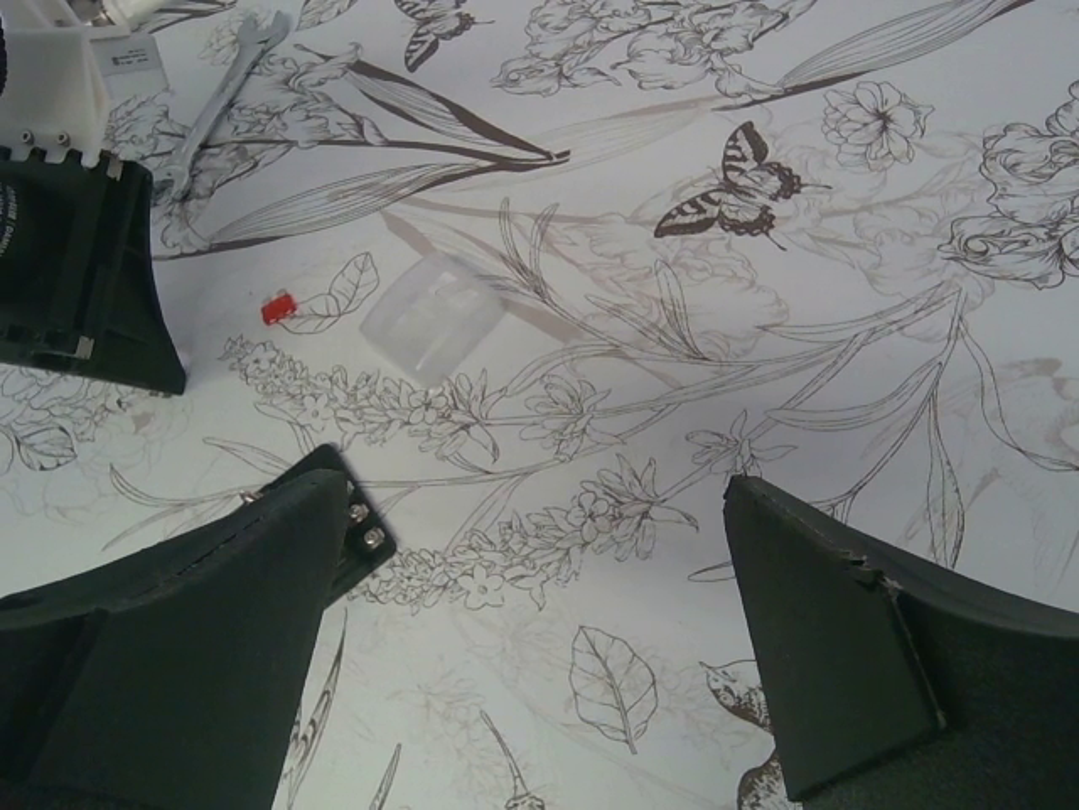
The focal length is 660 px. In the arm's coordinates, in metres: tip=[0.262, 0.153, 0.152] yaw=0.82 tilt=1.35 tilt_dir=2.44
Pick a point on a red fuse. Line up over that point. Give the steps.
Red fuse: at (279, 307)
Spot straight below the gripper: (601, 607)
Offset right in the image ~ -0.177 m
Offset up in the image ~ 0.169 m
Image right, in the arm's axes = (cos(yaw), sin(yaw)) = (cos(0.82), sin(0.82)) = (0.682, 0.731)
Image up, in the arm's axes = (-sin(yaw), cos(yaw)) = (-0.731, 0.682)
Move = offset right * image right + offset up * image up = -0.177 * (0.682, 0.731) + 0.169 * (-0.731, 0.682) = (-0.244, -0.014) m
Target = tip + move = (0.262, 0.153) + (-0.244, -0.014) = (0.018, 0.139) m
Distance to move = sqrt((-0.244)**2 + (-0.014)**2) = 0.244 m
Lined up to begin with (within 0.02 m)? 0.244 >= 0.02, so no
